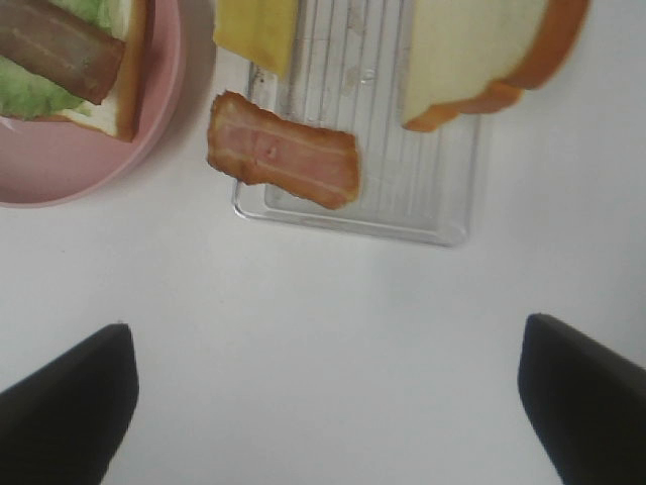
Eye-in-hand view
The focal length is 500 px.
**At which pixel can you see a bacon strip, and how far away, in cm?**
(284, 152), 29.5 centimetres

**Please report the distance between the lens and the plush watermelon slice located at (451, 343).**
I don't see the plush watermelon slice anywhere in the frame.

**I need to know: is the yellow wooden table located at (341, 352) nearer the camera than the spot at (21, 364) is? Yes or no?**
I can't tell, because I don't see any yellow wooden table.

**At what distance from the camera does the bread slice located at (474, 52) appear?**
Roughly 24.0 centimetres.

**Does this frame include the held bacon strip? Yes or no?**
no

